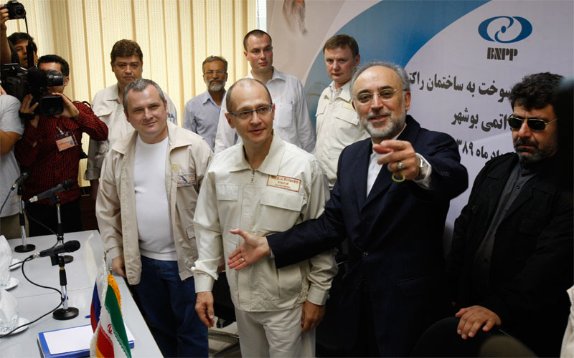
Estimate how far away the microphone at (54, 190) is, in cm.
231.6
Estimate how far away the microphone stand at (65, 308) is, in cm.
192.6
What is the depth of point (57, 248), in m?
1.868
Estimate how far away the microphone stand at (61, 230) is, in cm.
226.5
